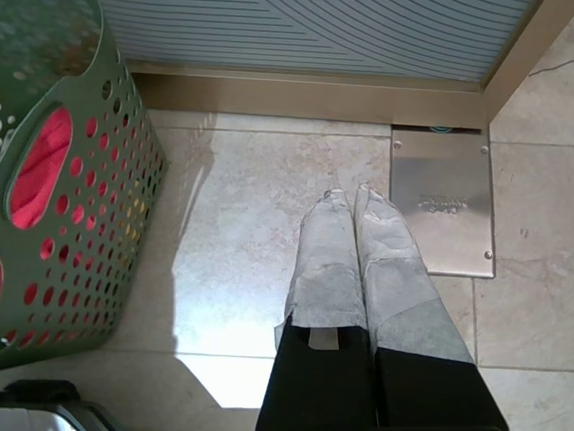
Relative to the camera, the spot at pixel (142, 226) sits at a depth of 66 cm.
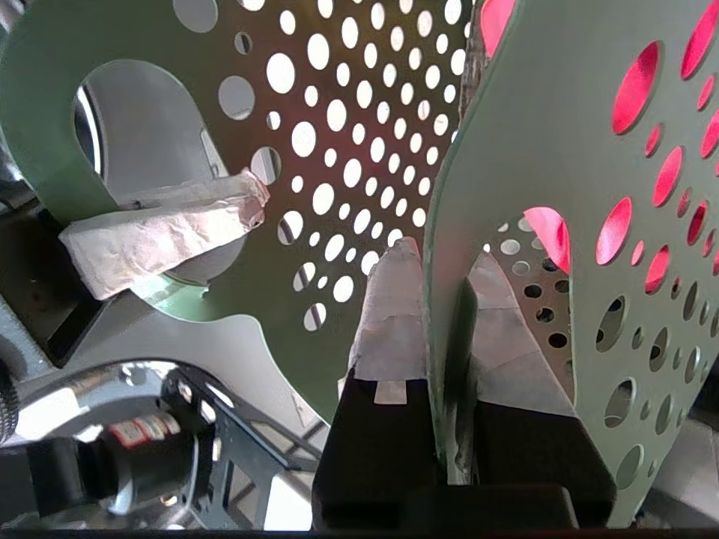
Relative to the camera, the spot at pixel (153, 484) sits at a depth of 54 cm.
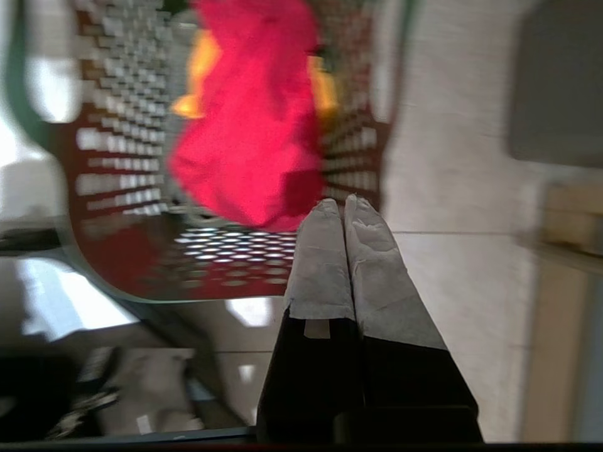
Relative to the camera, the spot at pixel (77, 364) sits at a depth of 40 cm.
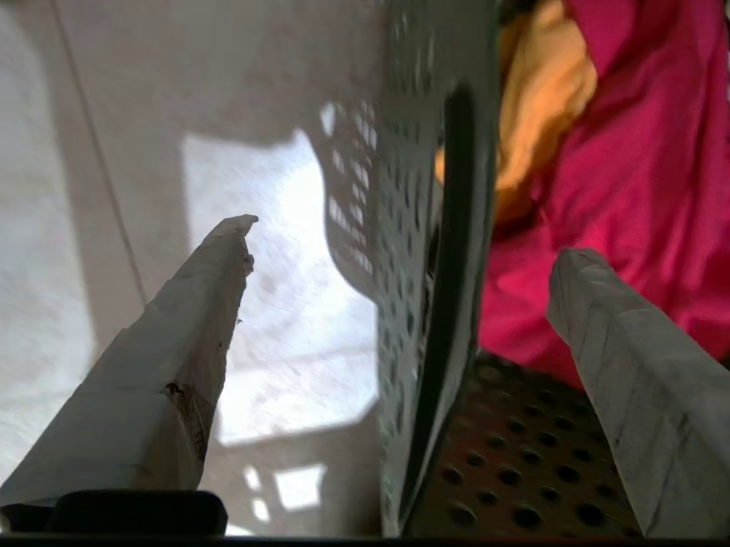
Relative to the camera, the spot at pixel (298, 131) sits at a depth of 41 cm.
